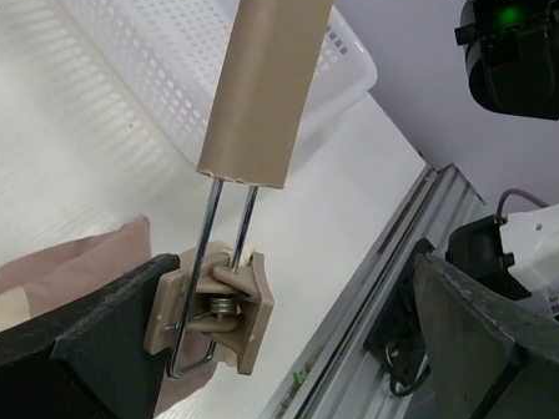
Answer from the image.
Input: how far away is the surface at x=487, y=383 from the camera in this shot
Output: 85 mm
Input: camera to the surface at x=20, y=38 distance pls
Output: 422 mm
Input: Depth to the surface at x=548, y=182, please.
Output: 705 mm
